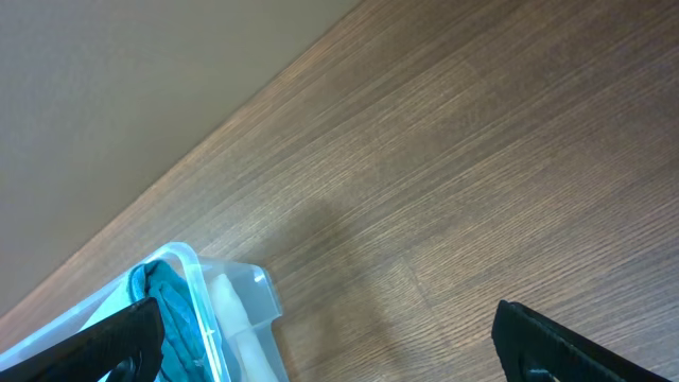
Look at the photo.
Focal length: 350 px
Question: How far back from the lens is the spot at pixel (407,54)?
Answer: It's 15.6 inches away.

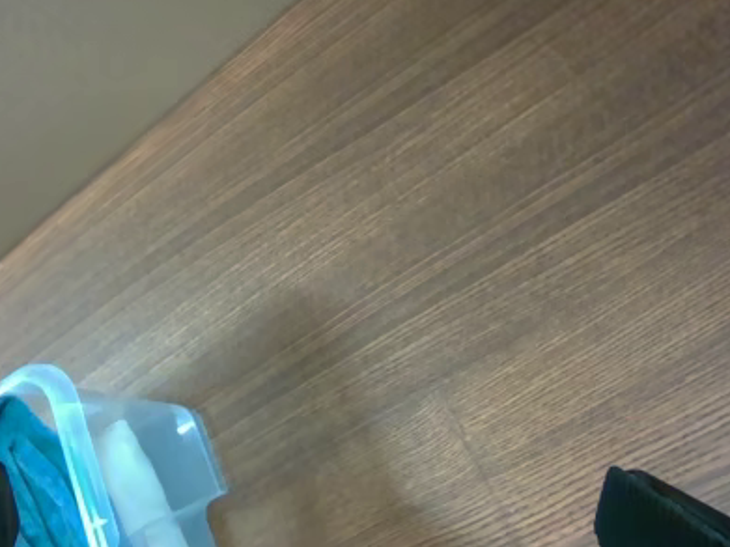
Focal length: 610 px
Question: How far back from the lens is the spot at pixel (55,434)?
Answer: It's 11.4 inches away.

